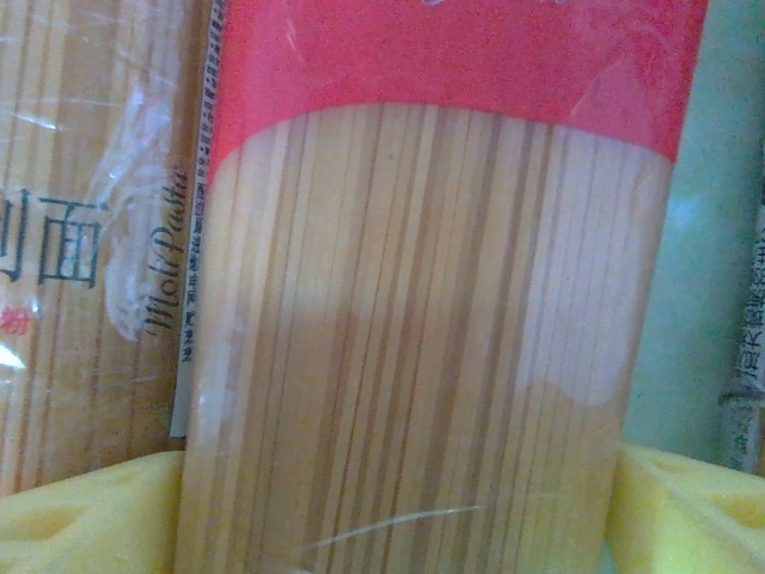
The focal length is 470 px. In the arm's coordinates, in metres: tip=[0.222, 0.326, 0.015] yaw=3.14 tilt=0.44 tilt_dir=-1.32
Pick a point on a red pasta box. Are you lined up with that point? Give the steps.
Red pasta box: pixel (432, 299)
Spot straight below the gripper: (394, 470)
Gap right in the image ≈ 0.009 m
Gap up in the image ≈ 0.034 m
Image right, in the arm's axes = (cos(yaw), sin(yaw)) = (cos(3.14), sin(3.14)) = (-1.000, 0.002)
Image up, in the arm's axes = (-sin(yaw), cos(yaw)) = (-0.002, -1.000)
Move = gap right * image right + gap up * image up = 0.009 * (-1.000, 0.002) + 0.034 * (-0.002, -1.000) = (-0.009, -0.034) m
Goal = tip + move = (0.222, 0.326) + (-0.009, -0.034) = (0.213, 0.292) m
Distance to move = sqrt((-0.009)^2 + (-0.034)^2) = 0.035 m
Lined up (within 0.02 m)? 0.035 >= 0.02, so no
